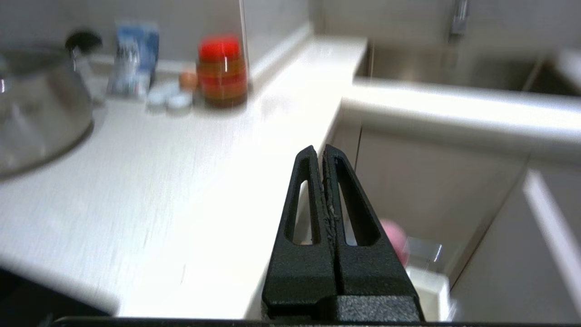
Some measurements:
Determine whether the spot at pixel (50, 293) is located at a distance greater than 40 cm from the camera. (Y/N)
N
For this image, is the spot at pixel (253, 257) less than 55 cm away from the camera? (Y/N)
Y
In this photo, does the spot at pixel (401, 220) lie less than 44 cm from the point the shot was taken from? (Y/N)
N
